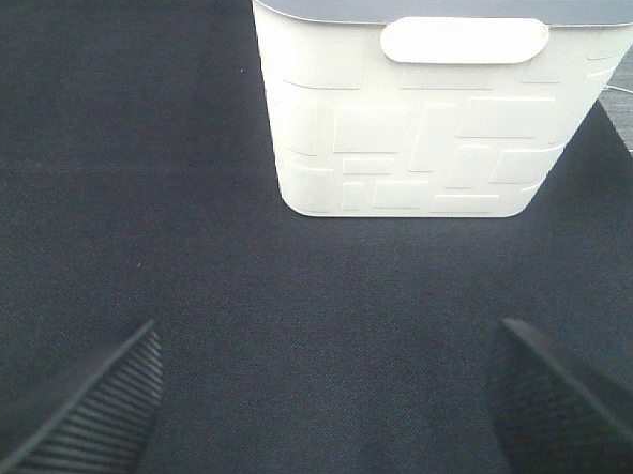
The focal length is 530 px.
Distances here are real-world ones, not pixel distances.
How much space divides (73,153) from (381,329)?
31.1 centimetres

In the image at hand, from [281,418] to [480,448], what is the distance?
0.419ft

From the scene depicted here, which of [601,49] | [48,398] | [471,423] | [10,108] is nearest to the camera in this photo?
[48,398]

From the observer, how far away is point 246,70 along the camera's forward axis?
0.560 metres

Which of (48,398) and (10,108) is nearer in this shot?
(48,398)

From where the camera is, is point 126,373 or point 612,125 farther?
point 612,125

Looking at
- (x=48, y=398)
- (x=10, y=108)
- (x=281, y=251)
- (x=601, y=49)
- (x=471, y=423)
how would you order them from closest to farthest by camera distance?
(x=48, y=398) < (x=601, y=49) < (x=471, y=423) < (x=281, y=251) < (x=10, y=108)

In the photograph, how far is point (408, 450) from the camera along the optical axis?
1.125 feet

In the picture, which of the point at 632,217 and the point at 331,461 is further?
the point at 632,217

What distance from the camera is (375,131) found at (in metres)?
0.358

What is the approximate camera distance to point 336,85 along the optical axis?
32.3 centimetres

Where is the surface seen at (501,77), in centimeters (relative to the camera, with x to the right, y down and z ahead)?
(11.1, -9.6, 31.9)

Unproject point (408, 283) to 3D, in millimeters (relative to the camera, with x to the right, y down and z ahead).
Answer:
(71, 36, 415)

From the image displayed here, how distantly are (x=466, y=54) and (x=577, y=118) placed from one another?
108 millimetres

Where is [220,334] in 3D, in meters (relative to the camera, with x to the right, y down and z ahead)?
(-0.068, 0.069, 0.385)

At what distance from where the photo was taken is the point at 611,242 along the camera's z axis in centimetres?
44.7

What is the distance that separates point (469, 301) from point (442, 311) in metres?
0.024

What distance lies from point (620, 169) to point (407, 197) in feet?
0.741

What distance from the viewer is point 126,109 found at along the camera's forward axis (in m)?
0.516

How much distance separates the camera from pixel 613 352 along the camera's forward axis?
0.388 meters

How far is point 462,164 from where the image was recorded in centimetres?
38.9

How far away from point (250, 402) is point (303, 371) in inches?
1.60

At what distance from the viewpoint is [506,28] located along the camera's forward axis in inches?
11.20
